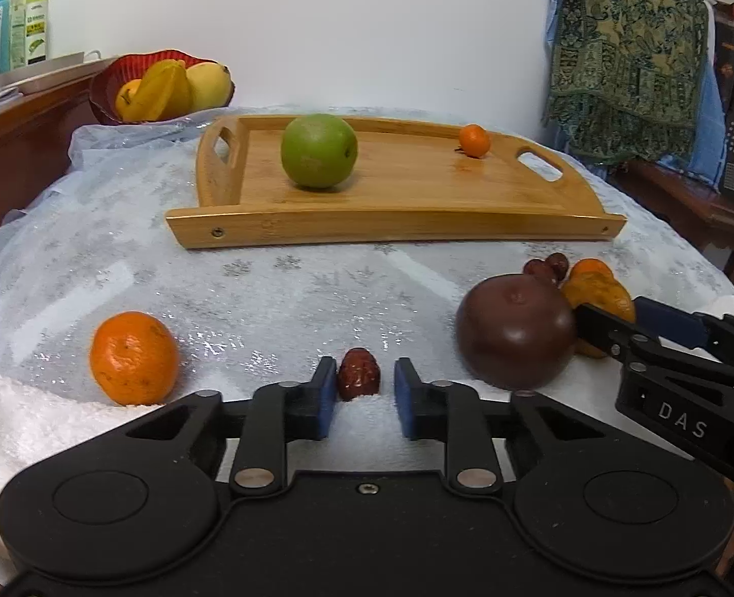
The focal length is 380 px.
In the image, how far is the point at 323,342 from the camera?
183mm

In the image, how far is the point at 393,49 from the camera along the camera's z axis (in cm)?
63.5

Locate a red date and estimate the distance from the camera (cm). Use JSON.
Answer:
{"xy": [358, 373], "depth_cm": 15.6}

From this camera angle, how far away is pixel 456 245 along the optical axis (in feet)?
0.869

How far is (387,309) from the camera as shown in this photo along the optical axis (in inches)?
8.12

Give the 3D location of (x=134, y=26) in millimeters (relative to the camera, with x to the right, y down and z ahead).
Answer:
(-447, -507, 476)

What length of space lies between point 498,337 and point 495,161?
32.3 cm

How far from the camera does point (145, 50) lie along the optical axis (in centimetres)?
51.5

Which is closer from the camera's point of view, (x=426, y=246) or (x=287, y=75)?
(x=426, y=246)

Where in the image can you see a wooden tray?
(395, 194)

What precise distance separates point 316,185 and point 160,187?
140 millimetres

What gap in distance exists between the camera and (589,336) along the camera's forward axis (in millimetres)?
171

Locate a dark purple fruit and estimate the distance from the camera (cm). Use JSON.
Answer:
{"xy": [516, 332], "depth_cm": 16.0}

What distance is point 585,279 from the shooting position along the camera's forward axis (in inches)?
7.56

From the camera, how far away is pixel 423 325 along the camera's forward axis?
0.659 feet

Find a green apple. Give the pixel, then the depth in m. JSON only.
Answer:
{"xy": [318, 151], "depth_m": 0.251}

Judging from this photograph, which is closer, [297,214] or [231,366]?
[231,366]

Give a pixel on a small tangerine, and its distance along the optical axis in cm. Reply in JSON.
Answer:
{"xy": [473, 139], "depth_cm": 39.1}

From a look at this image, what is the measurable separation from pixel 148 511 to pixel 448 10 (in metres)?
0.849

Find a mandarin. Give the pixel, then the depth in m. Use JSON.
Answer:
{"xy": [133, 357], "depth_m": 0.129}

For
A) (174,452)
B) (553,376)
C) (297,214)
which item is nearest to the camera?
(174,452)

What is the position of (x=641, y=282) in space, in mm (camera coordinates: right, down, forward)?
(240, -10, 269)

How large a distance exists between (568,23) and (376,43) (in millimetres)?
456
